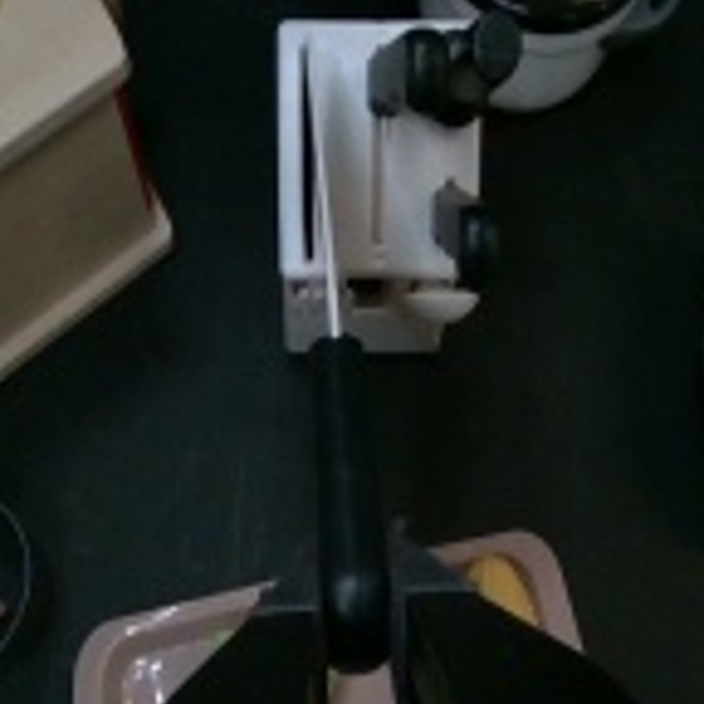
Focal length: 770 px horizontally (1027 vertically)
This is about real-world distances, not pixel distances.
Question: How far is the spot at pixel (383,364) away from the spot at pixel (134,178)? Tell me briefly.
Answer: About 12.8cm.

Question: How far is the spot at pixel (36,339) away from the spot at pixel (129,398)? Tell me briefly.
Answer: About 4.7cm.

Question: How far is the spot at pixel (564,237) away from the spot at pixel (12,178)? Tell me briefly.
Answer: About 25.1cm.

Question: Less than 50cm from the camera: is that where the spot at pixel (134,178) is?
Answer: Yes.

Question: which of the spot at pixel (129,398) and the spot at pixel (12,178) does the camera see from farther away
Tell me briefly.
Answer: The spot at pixel (129,398) is more distant.

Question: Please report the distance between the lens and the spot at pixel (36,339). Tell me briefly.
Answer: Around 35.3cm.

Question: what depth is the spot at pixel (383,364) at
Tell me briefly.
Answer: Approximately 36.4cm.

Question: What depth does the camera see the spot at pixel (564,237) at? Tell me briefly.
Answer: About 38.6cm from the camera.

